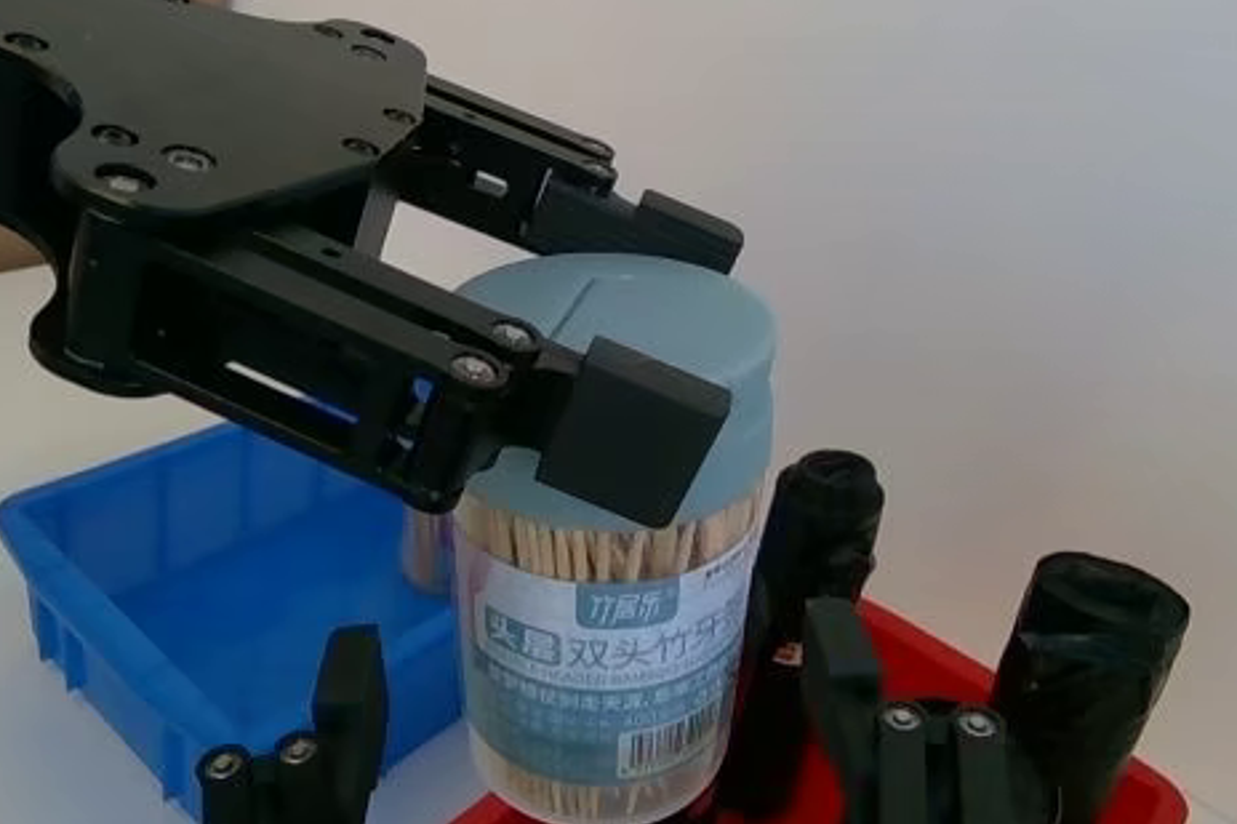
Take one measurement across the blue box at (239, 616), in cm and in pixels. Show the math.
Physical size ≈ 16.4 cm
Edge pixels: (64, 675), (398, 564)
Size in the image = √((398 − 64)² + (675 − 564)²) = 352 px
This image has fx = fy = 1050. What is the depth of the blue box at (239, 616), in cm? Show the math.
Distance from the camera = focal length × physical size / size in the image = 1050 × 16.4 / 352 = 48.9 cm
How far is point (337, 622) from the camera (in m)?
0.498
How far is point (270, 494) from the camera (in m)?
0.534
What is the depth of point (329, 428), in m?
0.118
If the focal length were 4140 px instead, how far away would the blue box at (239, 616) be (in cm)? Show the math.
Distance from the camera = focal length × physical size / size in the image = 4140 × 16.4 / 352 = 192.9 cm
